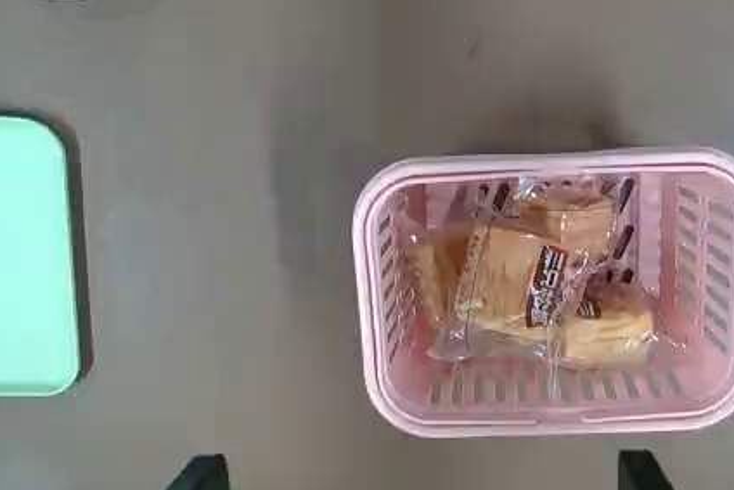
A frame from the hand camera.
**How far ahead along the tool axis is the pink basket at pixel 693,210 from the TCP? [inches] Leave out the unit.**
14.8

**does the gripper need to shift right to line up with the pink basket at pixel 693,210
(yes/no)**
yes

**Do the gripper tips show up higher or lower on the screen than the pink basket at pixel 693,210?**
lower

